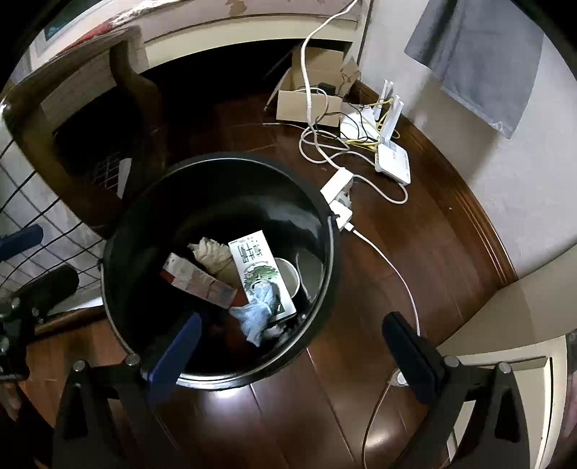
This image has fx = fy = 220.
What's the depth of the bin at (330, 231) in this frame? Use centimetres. 18.5 centimetres
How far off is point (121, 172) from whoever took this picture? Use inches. 16.8 inches
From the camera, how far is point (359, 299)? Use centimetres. 40.7 centimetres
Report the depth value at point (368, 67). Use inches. 24.0 inches
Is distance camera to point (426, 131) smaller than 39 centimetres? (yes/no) no
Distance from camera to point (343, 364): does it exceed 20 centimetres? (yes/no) yes
